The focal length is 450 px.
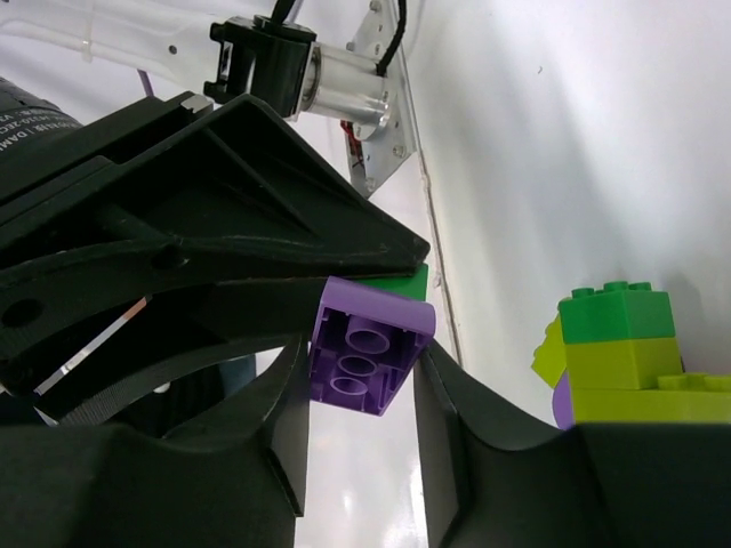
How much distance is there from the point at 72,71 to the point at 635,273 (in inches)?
40.29

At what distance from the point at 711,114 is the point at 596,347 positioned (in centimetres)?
12.2

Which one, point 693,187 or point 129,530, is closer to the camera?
point 129,530

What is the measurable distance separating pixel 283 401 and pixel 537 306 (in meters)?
0.232

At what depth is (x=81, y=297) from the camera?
10.6 cm

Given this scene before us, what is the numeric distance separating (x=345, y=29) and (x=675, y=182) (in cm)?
45.6

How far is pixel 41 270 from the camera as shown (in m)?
0.095

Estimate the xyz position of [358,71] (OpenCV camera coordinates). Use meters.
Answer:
(-0.015, -0.198, 0.425)

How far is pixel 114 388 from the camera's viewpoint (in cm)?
14.2

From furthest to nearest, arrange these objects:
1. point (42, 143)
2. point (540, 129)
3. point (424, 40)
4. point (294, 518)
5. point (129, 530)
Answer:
1. point (424, 40)
2. point (540, 129)
3. point (42, 143)
4. point (294, 518)
5. point (129, 530)

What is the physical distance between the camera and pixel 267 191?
0.450 feet

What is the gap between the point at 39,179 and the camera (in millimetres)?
110

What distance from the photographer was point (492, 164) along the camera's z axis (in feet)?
1.072

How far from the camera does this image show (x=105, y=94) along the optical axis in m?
0.898

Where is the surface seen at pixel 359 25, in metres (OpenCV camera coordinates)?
(-0.017, -0.287, 0.504)

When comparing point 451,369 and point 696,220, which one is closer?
point 451,369

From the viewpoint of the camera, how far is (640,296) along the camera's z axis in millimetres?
178

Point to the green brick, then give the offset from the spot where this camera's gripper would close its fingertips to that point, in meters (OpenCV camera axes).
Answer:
(408, 282), offset (0.014, -0.021, -0.004)
